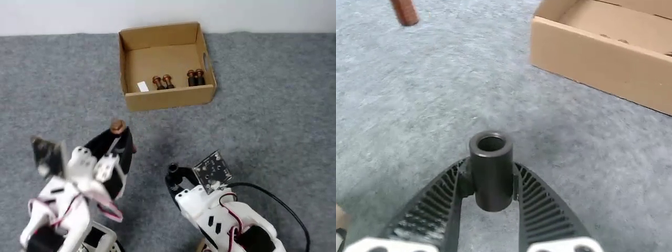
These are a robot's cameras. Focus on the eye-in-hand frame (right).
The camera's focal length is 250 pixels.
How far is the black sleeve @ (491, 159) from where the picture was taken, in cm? 11.0
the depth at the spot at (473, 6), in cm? 40.9
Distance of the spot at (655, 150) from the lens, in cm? 25.6
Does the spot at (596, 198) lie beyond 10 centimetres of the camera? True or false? true
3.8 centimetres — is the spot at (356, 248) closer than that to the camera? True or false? false
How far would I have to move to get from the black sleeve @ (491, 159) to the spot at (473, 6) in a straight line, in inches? 14.5
